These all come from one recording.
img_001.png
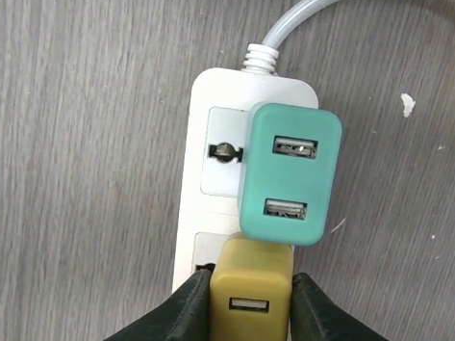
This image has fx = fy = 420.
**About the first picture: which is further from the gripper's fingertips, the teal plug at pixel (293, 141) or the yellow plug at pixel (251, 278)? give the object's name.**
The teal plug.

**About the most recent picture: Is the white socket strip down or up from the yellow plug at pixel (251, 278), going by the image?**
Up.

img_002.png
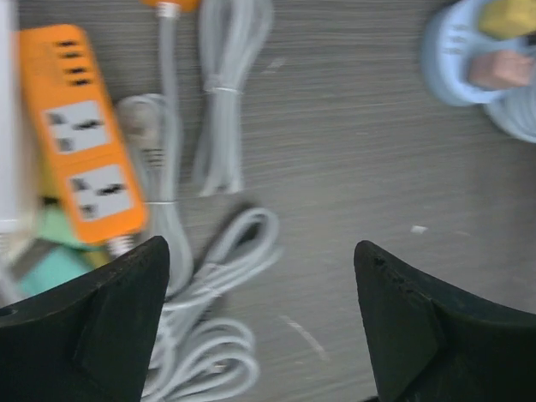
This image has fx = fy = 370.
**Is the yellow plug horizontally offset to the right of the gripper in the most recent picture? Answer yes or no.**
Yes.

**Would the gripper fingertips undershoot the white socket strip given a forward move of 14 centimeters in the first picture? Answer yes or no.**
No.

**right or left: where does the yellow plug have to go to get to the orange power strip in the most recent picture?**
Left.

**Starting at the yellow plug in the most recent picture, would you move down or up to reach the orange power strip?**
Down.

